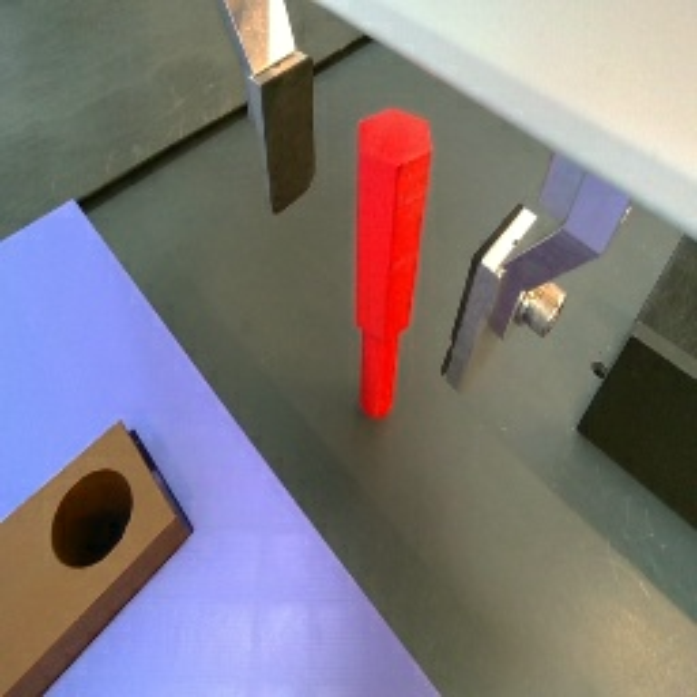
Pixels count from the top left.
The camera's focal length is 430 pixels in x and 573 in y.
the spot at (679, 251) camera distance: 7.8 inches.
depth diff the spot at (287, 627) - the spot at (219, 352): -4.3 inches.
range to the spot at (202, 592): 4.1 inches.
